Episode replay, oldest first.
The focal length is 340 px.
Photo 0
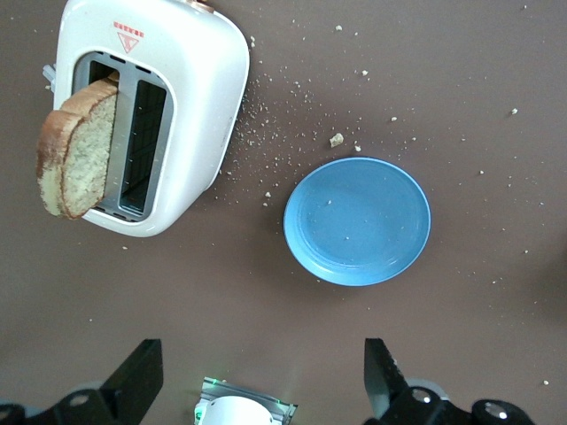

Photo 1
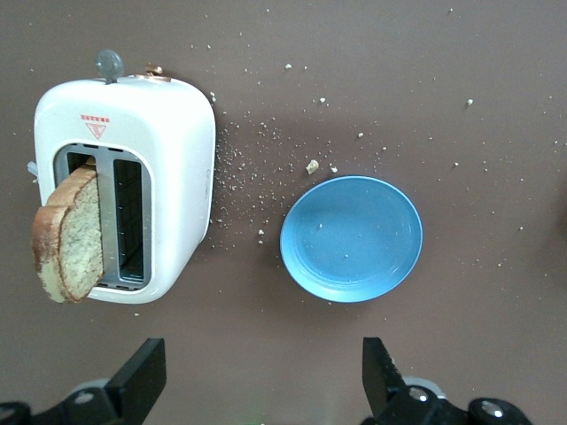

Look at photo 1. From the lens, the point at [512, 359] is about 58.5 centimeters away.
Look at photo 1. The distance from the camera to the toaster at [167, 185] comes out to 31.3 centimeters.
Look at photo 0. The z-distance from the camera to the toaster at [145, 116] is 32.9 centimeters.
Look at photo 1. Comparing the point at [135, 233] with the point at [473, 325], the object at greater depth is the point at [473, 325].
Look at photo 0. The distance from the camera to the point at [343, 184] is 46.2 centimeters.
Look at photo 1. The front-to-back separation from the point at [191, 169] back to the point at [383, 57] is 5.5 centimeters.
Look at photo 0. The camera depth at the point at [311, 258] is 51.2 centimeters.
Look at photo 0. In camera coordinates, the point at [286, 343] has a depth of 61.5 centimeters.
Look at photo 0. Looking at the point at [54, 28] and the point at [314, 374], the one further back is the point at [314, 374].
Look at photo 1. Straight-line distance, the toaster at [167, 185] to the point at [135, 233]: 10.1 centimeters.
